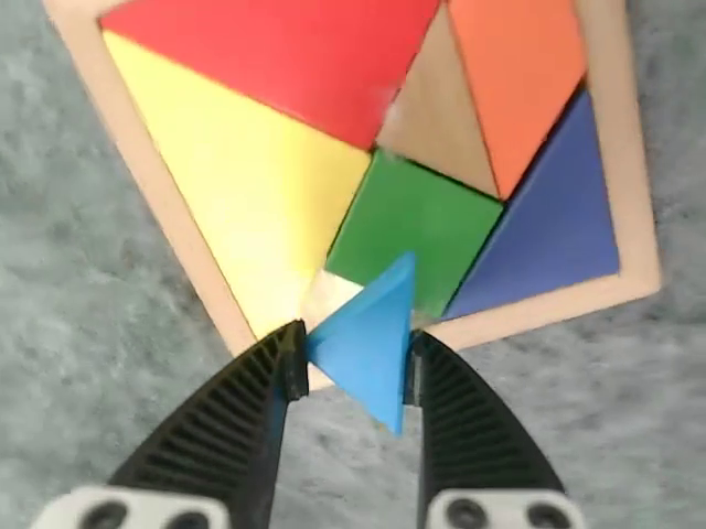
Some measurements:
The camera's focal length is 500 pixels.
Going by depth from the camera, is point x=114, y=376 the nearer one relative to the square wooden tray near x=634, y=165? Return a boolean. False
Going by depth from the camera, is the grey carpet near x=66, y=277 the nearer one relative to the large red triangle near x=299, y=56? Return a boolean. False
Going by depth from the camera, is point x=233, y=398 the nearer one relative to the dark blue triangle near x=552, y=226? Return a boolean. True
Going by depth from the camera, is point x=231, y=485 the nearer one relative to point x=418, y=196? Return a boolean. True
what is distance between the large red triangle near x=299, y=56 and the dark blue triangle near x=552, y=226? 79 millimetres.
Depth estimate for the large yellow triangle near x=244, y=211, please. 139 millimetres.
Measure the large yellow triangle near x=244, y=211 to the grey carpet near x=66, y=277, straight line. 66 millimetres.
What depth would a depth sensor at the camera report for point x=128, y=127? 132 millimetres.
